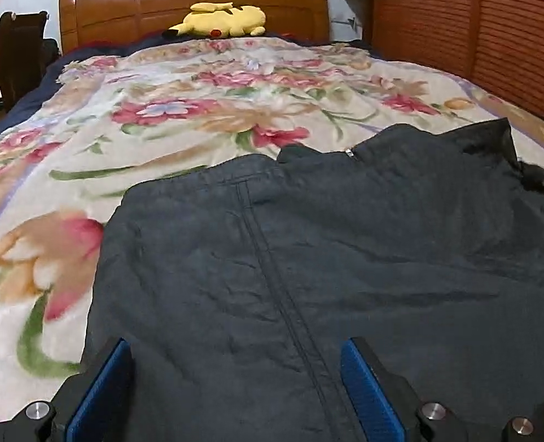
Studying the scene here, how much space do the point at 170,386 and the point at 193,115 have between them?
0.485 m

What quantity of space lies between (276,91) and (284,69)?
297mm

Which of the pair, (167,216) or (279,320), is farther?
(167,216)

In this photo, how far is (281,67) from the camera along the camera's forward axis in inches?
37.61

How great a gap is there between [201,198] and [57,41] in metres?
1.748

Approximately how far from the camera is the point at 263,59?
1.051m

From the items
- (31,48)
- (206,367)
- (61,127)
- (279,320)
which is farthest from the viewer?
(31,48)

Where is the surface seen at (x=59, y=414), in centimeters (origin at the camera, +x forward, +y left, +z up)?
(6.0, 5.1, -4.6)

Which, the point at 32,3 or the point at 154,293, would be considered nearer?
the point at 154,293

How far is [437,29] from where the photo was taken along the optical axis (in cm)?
105.0

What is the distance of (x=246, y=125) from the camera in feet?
1.645

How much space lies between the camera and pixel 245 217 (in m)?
0.222

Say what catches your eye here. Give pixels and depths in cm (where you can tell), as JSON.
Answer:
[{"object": "louvred wardrobe", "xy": [518, 27]}, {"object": "yellow plush toy", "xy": [222, 18], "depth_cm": 132.5}, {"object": "black zip-front jacket", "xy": [326, 246]}, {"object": "dark chair", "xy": [19, 49], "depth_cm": 81.5}, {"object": "floral blanket", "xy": [189, 125], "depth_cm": 49.2}]

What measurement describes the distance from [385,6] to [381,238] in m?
1.554

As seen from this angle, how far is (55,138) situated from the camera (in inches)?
19.25

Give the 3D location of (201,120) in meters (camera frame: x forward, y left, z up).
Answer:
(0.513, 0.107, 0.160)

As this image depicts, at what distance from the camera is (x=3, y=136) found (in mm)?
540

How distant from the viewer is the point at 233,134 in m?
0.469
